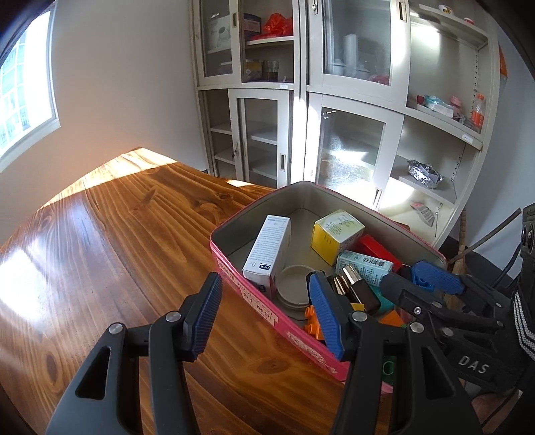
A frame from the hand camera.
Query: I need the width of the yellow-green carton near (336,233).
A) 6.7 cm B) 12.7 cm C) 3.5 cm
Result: A
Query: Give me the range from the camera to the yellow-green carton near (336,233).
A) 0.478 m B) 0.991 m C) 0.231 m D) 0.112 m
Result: C
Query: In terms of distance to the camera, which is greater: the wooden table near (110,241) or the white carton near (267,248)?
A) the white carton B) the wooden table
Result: B
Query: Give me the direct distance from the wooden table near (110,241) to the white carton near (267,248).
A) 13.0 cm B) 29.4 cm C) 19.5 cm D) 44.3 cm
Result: B
